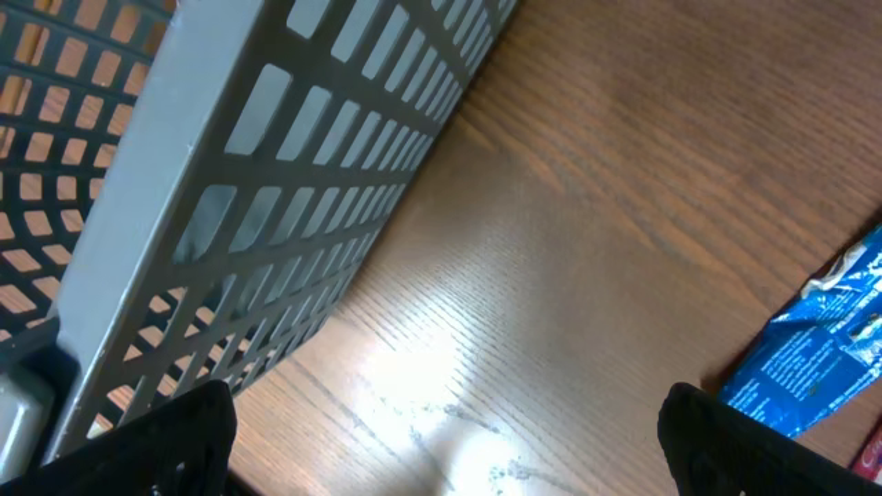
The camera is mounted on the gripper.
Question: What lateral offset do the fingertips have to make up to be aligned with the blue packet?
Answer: right by 9.1in

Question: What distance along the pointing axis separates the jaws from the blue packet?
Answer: 5.7in

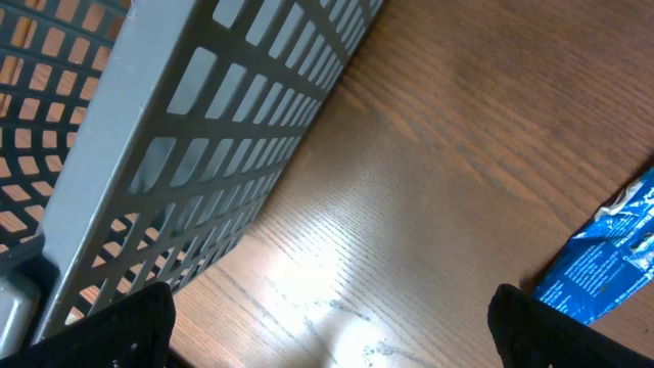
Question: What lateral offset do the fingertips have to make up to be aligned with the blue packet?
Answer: right by 9.0in

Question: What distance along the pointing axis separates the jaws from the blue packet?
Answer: 5.7in

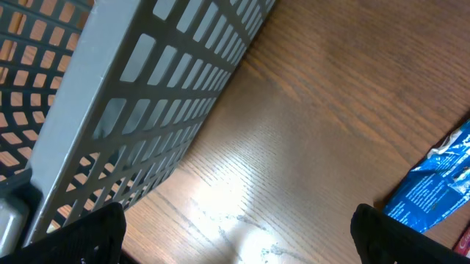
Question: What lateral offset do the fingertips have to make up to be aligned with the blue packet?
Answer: right by 9.0in

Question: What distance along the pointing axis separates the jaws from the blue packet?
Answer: 5.7in

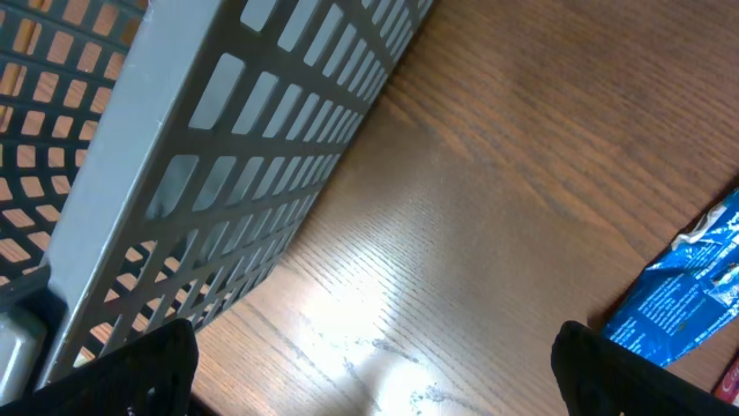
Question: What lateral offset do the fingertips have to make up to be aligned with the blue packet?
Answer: right by 9.1in

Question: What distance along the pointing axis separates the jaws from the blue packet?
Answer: 5.7in

